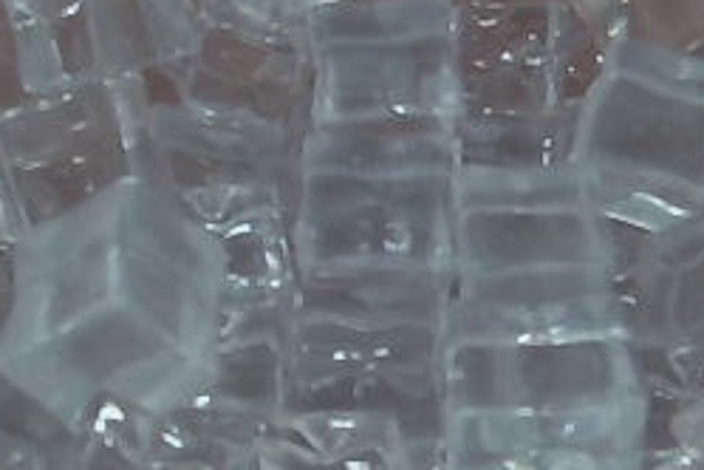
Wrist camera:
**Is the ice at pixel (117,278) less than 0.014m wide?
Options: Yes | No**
No

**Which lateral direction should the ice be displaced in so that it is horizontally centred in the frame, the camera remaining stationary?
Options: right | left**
right

